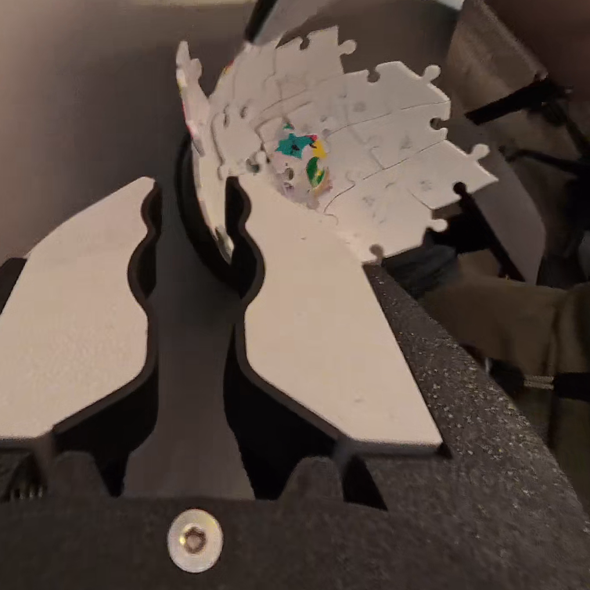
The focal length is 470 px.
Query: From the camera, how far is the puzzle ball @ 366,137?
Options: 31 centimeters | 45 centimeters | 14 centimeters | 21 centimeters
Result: 21 centimeters
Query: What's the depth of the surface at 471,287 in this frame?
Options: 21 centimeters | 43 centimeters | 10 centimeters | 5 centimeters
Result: 43 centimeters
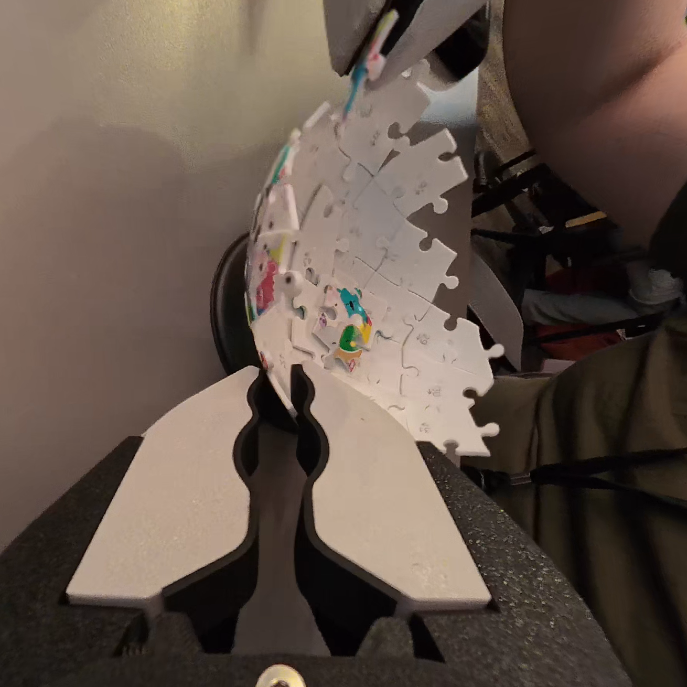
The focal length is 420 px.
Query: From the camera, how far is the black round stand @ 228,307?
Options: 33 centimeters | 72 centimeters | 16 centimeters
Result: 16 centimeters
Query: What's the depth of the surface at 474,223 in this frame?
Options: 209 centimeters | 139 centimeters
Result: 209 centimeters
